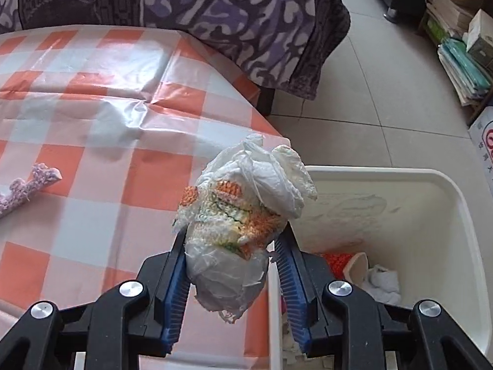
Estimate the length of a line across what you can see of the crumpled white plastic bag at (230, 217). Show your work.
True size ≈ 3.9 cm
Endpoints: (185, 192), (272, 241)
Size in the image = √((272 - 185)² + (241 - 192)²) = 100 px
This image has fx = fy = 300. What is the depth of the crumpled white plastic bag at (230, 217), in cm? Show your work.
Distance = focal length × true size / size in the image = 300 × 3.9 / 100 = 11.7 cm
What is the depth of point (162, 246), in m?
0.23
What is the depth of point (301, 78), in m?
0.49
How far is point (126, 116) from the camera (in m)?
0.29
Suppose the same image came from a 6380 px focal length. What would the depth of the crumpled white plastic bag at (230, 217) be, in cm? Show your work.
Distance = focal length × true size / size in the image = 6380 × 3.9 / 100 = 248.8 cm
